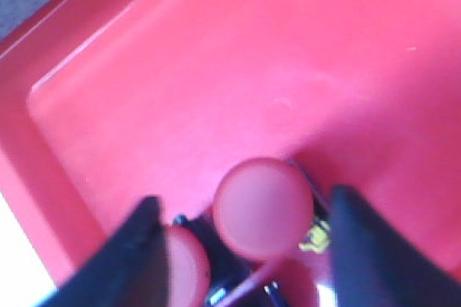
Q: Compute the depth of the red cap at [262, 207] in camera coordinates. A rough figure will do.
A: 8 inches
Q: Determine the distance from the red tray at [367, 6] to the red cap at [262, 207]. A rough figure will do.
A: 5 inches
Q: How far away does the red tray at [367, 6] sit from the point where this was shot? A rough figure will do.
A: 11 inches
